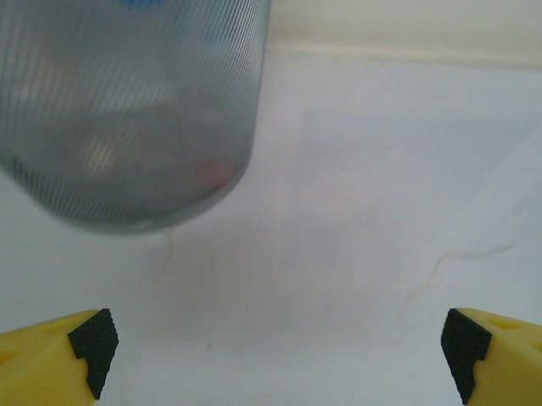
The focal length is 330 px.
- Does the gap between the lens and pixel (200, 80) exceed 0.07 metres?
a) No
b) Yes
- b)
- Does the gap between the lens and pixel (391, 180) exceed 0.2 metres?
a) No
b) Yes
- b)
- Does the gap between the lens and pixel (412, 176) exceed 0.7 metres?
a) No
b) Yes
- a)
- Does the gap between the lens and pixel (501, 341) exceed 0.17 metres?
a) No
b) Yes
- a)
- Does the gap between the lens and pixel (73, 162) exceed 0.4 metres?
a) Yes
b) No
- b)
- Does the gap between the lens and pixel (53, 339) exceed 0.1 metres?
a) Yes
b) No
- b)
